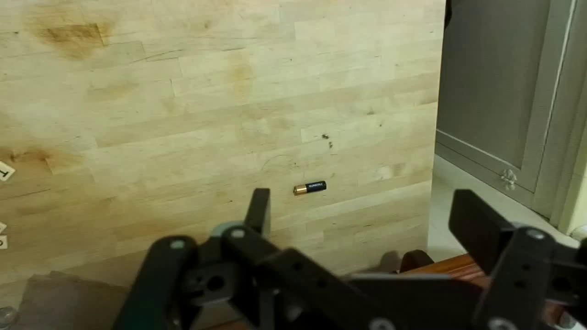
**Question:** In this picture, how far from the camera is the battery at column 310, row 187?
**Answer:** About 52.5 centimetres from the camera.

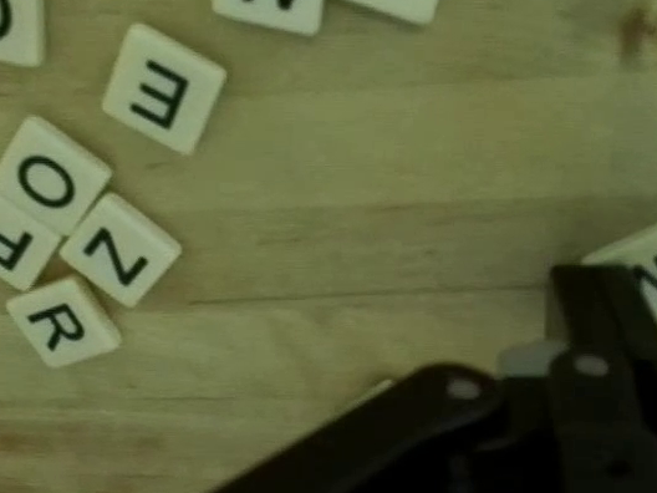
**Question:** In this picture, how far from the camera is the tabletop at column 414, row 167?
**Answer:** About 16.9 centimetres from the camera.

